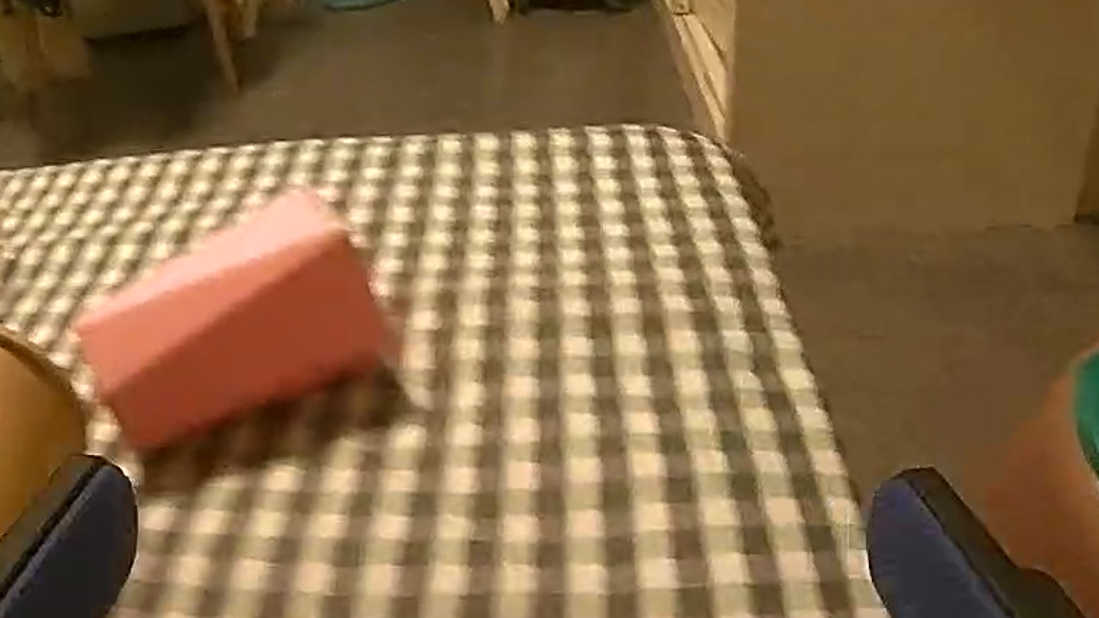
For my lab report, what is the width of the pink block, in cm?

5.6 centimetres.

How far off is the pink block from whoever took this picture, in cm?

27.0 centimetres.

